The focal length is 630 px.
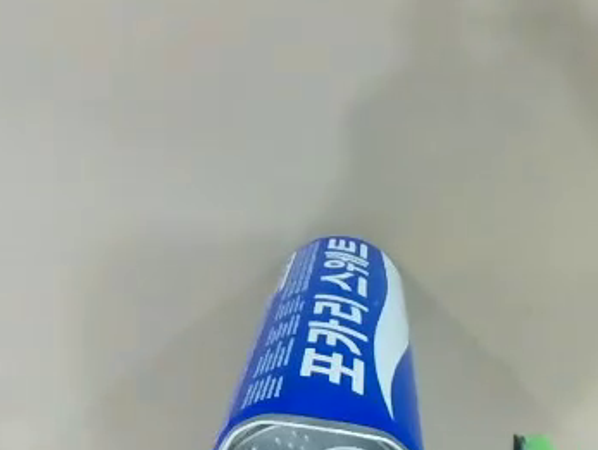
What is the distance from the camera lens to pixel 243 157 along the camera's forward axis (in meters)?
0.241

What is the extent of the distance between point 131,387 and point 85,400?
0.028 metres

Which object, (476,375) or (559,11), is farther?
(476,375)

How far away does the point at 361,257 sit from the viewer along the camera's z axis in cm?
21.6

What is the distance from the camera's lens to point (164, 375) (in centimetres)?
27.1

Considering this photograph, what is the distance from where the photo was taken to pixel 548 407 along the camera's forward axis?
0.842ft

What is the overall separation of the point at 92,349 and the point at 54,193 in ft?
0.238

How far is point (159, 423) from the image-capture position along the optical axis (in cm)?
27.9

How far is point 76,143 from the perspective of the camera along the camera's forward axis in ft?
0.806

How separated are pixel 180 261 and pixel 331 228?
6.4 cm

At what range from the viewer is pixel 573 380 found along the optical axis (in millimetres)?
252

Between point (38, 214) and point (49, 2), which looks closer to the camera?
point (49, 2)

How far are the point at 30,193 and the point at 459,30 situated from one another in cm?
18.7

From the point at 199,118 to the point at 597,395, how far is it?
209 millimetres

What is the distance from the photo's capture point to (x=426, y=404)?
26.2cm

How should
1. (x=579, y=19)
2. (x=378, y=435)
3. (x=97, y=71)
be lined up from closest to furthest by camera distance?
(x=378, y=435), (x=579, y=19), (x=97, y=71)

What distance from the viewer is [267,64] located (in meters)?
0.230

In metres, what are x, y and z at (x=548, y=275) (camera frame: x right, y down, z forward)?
(0.101, 0.019, 0.240)

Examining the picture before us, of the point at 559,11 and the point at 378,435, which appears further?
the point at 559,11

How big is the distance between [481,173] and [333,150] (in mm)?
57

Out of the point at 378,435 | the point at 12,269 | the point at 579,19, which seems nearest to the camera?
the point at 378,435

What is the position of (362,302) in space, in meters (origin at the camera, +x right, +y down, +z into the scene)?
(0.018, 0.022, 0.180)

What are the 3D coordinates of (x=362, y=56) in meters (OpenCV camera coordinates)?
(0.023, -0.063, 0.225)
